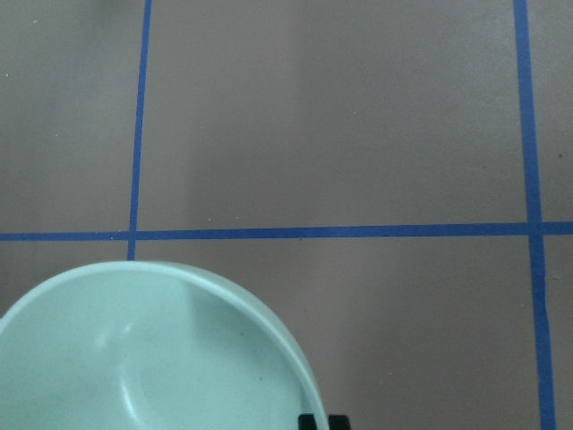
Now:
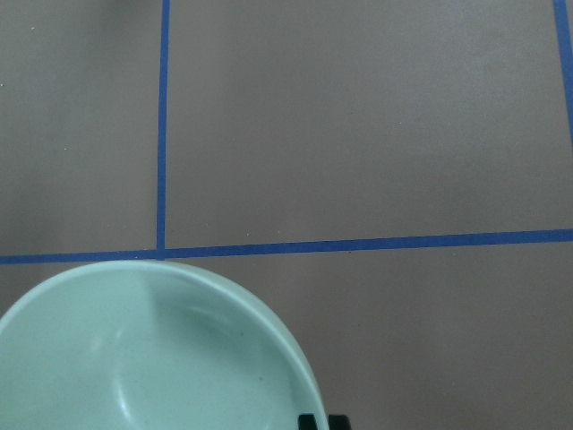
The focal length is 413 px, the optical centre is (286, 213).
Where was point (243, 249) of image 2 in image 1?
[205, 233]
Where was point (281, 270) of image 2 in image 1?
[237, 254]
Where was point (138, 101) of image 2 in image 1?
[120, 91]
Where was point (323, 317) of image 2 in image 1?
[273, 301]
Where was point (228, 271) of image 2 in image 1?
[190, 254]
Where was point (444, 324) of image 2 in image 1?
[384, 313]
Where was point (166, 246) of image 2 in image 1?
[138, 229]
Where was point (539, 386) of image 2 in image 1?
[472, 380]
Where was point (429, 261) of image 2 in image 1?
[374, 250]
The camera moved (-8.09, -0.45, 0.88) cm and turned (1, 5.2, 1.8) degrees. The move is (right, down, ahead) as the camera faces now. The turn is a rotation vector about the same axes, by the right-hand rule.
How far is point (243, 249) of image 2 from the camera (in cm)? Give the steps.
In image 1: (205, 233)
Lens distortion: small
Without the rotation = (205, 233) rotated by (-1, -5.2, -1.8) degrees = (166, 244)
Shift in x = 166 − 243 = -77 px
Pixels from centre = 166 − 286 = -120 px
Depth = (focal length × move right − pixels from centre × move ahead) ÷ shift = (413 × (-8.09) − (-120) × 0.88) ÷ (-77) = (-3341.17 − (-105.6)) ÷ (-77) = -3235.57 ÷ (-77) = 42.0 cm
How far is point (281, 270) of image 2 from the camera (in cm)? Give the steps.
In image 1: (237, 254)
Lens distortion: small
Without the rotation = (237, 254) rotated by (-1, -5.2, -1.8) degrees = (200, 264)
Shift in x = 200 − 281 = -81 px
Pixels from centre = 200 − 286 = -86 px
Depth = (focal length × move right − pixels from centre × move ahead) ÷ shift = (413 × (-8.09) − (-86) × 0.88) ÷ (-81) = (-3341.17 − (-75.68)) ÷ (-81) = -3265.49 ÷ (-81) = 40.3 cm
